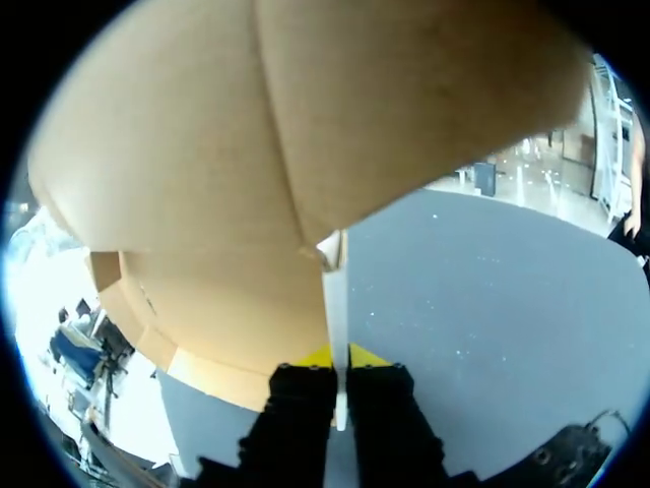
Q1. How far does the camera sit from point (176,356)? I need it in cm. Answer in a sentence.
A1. Point (176,356) lies at roughly 17.1 centimeters from the camera.

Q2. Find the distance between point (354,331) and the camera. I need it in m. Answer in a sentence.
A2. Measured from the camera, point (354,331) is 0.234 meters away.

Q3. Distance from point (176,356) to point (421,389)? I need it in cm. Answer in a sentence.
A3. The Euclidean distance from point (421,389) to point (176,356) measures 26.3 centimeters.

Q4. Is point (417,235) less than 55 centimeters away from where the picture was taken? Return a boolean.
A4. true

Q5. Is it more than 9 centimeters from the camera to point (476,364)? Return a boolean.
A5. true

